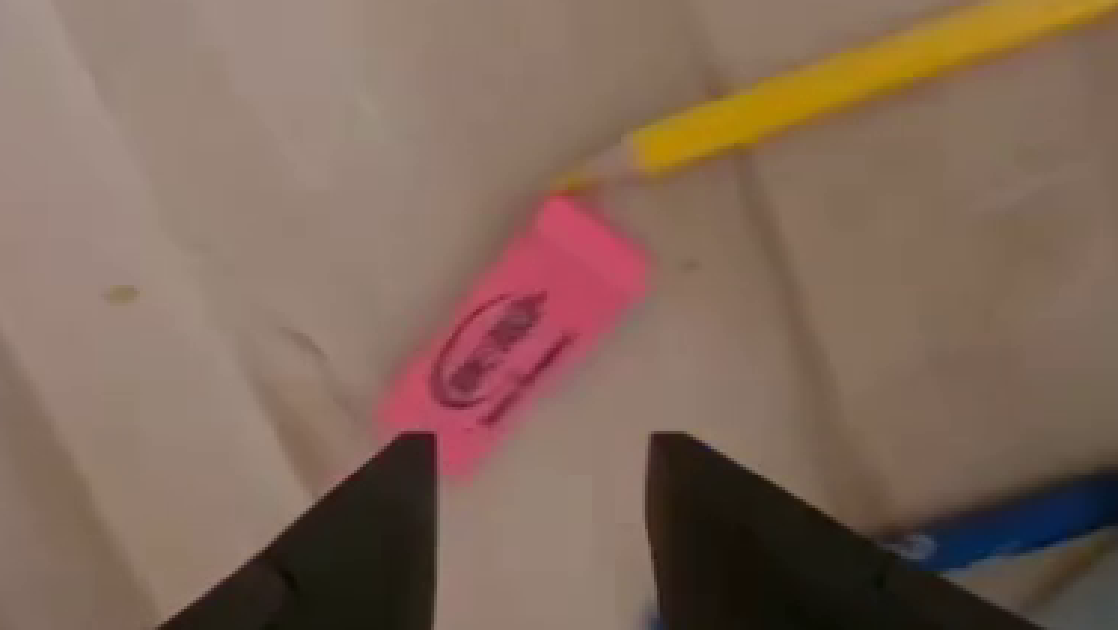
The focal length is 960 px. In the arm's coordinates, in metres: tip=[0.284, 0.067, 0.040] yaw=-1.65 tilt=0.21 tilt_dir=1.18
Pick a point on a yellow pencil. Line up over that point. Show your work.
Yellow pencil: at (1039, 13)
Spot straight below the gripper: (594, 343)
Offset right in the picture ≈ 0.057 m
Offset up in the picture ≈ 0.051 m
Picture right, in the arm's axes = (cos(yaw), sin(yaw)) = (cos(-1.65), sin(-1.65)) = (-0.079, -0.997)
Picture up, in the arm's axes = (-sin(yaw), cos(yaw)) = (0.997, -0.079)
Move = offset right × picture right + offset up × picture up = 0.057 × (-0.079, -0.997) + 0.051 × (0.997, -0.079) = (0.046, -0.061) m
New position = tip + move = (0.284, 0.067) + (0.046, -0.061) = (0.330, 0.006) m
Length of the move = √(0.046² + (-0.061)²) = 0.076 m
Already lined up (within 0.02 m)? 0.076 ≥ 0.02, so no
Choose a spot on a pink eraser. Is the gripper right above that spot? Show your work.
Pink eraser: at (509, 346)
Spot straight below the gripper: (594, 343)
Offset right in the picture ≈ -0.013 m
Offset up in the picture ≈ -0.001 m
Picture right, in the arm's axes = (cos(yaw), sin(yaw)) = (cos(-1.65), sin(-1.65)) = (-0.079, -0.997)
Picture up, in the arm's axes = (-sin(yaw), cos(yaw)) = (0.997, -0.079)
Move = offset right × picture right + offset up × picture up = -0.013 × (-0.079, -0.997) + (-0.001) × (0.997, -0.079) = (0.000, 0.013) m
New position = tip + move = (0.284, 0.067) + (0.000, 0.013) = (0.284, 0.080) m
Length of the move = √(0.000² + 0.013²) = 0.013 m
Lined up (within 0.02 m)? 0.013 < 0.02, so yes
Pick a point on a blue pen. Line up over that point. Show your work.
Blue pen: at (1024, 518)
Spot straight below the gripper: (594, 343)
Offset right in the picture ≈ 0.067 m
Offset up in the picture ≈ -0.024 m
Picture right, in the arm's axes = (cos(yaw), sin(yaw)) = (cos(-1.65), sin(-1.65)) = (-0.079, -0.997)
Picture up, in the arm's axes = (-sin(yaw), cos(yaw)) = (0.997, -0.079)
Move = offset right × picture right + offset up × picture up = 0.067 × (-0.079, -0.997) + (-0.024) × (0.997, -0.079) = (-0.029, -0.065) m
New position = tip + move = (0.284, 0.067) + (-0.029, -0.065) = (0.255, 0.002) m
Length of the move = √((-0.029)² + (-0.065)²) = 0.071 m
Already lined up (within 0.02 m)? 0.071 ≥ 0.02, so no
